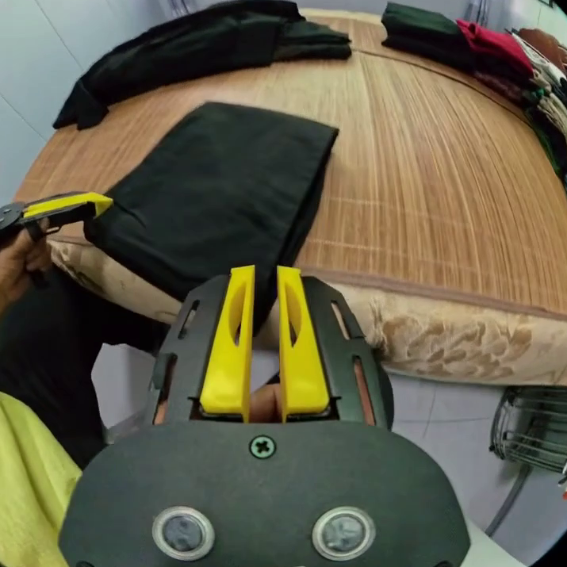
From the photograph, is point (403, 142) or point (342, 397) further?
point (403, 142)

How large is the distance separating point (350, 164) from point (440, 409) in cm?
106.7

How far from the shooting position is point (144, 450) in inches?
1.54

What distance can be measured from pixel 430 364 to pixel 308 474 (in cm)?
31.4

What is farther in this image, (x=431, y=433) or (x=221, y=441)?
(x=431, y=433)

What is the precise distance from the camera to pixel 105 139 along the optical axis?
0.384 meters

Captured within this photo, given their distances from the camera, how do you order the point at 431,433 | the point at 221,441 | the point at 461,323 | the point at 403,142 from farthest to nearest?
the point at 431,433, the point at 403,142, the point at 461,323, the point at 221,441

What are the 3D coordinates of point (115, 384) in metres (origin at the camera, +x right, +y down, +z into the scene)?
(-0.893, 0.550, 0.896)

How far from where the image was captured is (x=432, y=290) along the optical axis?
0.243 metres

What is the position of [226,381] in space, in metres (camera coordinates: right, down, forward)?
(-0.018, 0.031, 0.065)

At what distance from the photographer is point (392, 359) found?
0.266m

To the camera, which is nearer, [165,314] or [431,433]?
[165,314]

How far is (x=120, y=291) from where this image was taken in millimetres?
317

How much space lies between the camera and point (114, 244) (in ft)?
0.844

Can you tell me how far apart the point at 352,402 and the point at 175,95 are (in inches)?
27.27

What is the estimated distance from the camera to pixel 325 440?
4.7cm

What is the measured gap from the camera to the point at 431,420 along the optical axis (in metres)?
0.751

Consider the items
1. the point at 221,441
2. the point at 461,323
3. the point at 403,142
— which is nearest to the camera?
the point at 221,441

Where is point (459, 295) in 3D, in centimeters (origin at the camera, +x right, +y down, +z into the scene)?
(23.1, 1.6, 23.8)

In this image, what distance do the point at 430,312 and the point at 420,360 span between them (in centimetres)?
7.6

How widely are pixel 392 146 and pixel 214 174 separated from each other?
0.993 ft

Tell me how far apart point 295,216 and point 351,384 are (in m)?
0.212

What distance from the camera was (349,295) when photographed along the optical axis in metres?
0.249
